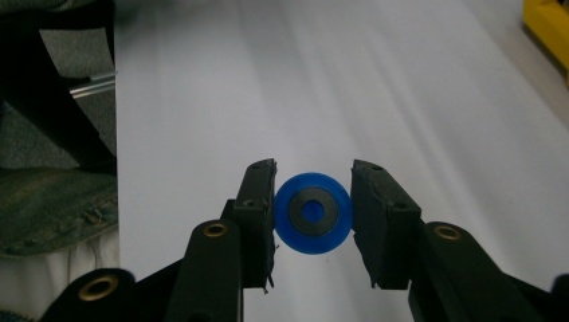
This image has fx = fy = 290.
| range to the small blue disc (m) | 0.085 |
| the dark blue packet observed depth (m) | not in this picture |
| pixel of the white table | (269, 81) |
